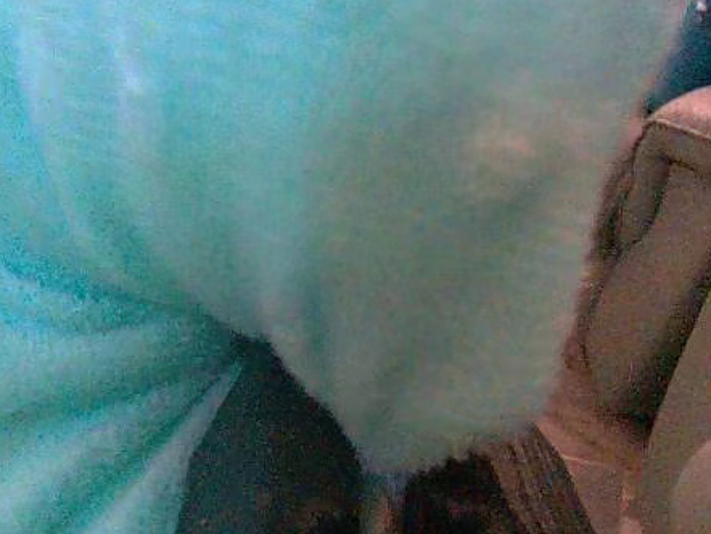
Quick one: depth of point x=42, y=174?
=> It's about 68mm away.
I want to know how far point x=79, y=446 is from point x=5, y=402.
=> They're about 11mm apart.
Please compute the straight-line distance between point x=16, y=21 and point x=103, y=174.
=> Around 17mm, point to point.
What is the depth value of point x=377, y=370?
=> Roughly 64mm.
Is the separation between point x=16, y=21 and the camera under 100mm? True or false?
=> True.
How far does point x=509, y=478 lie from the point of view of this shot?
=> 67mm or so.
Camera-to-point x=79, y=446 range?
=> Maybe 80mm.
